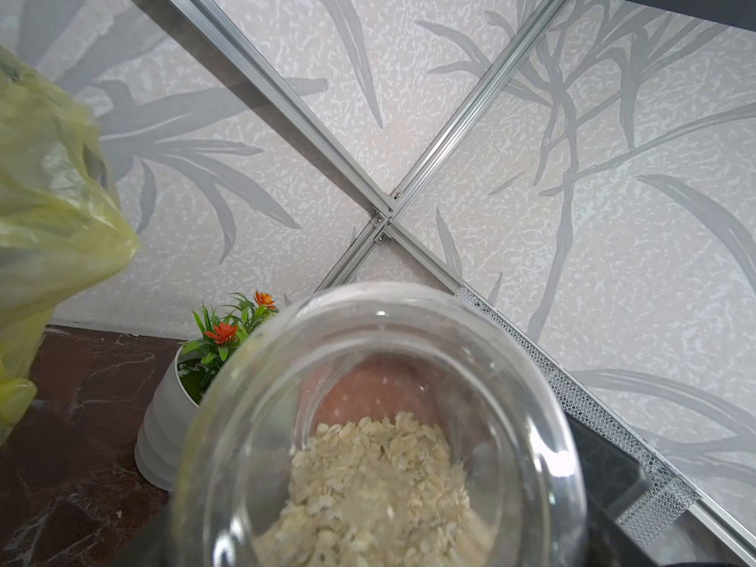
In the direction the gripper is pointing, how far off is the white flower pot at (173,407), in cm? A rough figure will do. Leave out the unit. 17
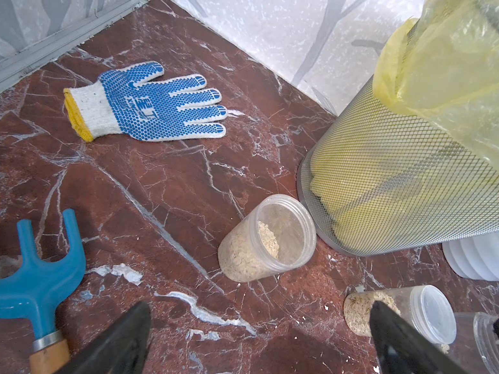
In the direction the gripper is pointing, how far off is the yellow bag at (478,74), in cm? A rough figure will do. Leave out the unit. 10
